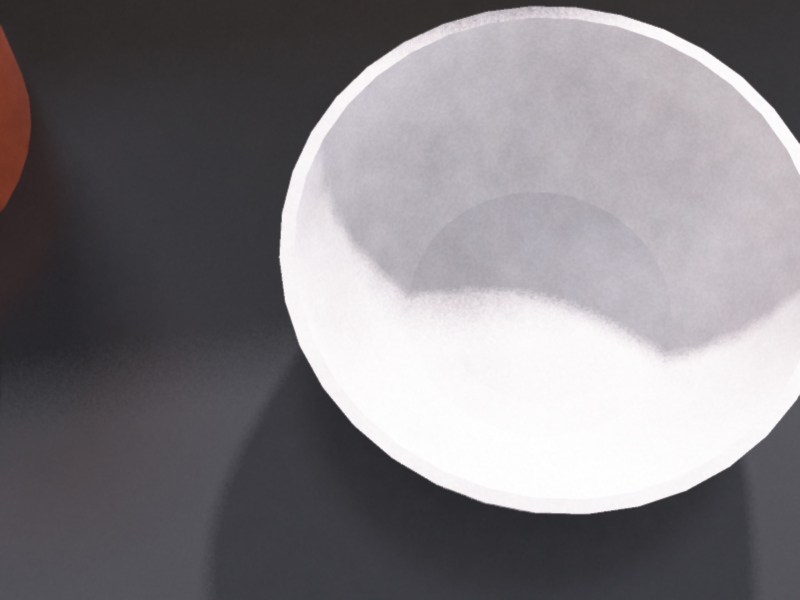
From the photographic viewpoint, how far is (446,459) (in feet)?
1.049

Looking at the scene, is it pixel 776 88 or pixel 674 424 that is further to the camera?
pixel 776 88

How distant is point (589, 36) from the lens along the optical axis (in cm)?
34.0

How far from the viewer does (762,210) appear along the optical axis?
1.102 feet

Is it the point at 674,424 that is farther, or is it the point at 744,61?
the point at 744,61

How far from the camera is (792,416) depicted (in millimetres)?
347

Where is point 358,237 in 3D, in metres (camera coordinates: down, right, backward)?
(-0.014, -0.010, -0.344)

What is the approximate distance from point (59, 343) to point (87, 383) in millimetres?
12

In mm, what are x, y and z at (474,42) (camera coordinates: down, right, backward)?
(-58, 17, -339)

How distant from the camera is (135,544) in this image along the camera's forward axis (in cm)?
33.5

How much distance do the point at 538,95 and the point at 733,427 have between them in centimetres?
9.3

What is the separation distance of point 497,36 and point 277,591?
0.134 meters

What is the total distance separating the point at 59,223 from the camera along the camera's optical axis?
36.4 cm

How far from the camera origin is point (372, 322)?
34.2 centimetres

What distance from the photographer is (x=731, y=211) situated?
344 millimetres

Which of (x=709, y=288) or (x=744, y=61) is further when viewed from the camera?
(x=744, y=61)
